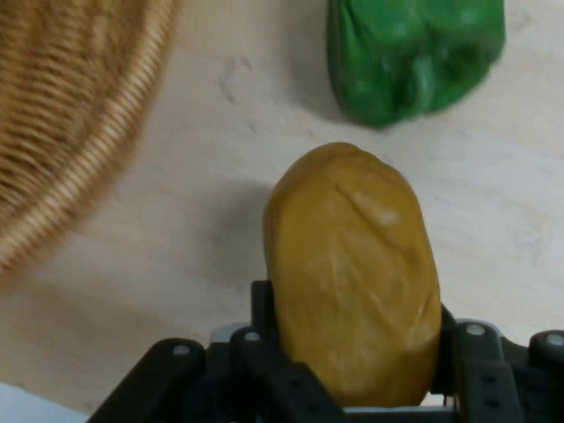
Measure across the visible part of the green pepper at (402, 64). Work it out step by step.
True span ≈ 6.4 cm
Opposite edges: (328, 64), (493, 64)
Apparent span = 493 - 328 = 165 px
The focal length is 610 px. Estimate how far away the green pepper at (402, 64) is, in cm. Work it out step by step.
Distance = focal length × true span / apparent span = 610 × 6.4 / 165 = 23.7 cm
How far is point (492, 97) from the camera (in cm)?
26.7
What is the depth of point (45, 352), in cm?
24.7
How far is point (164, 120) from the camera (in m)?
0.27
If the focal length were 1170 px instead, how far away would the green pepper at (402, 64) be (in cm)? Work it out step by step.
Distance = focal length × true span / apparent span = 1170 × 6.4 / 165 = 45.4 cm
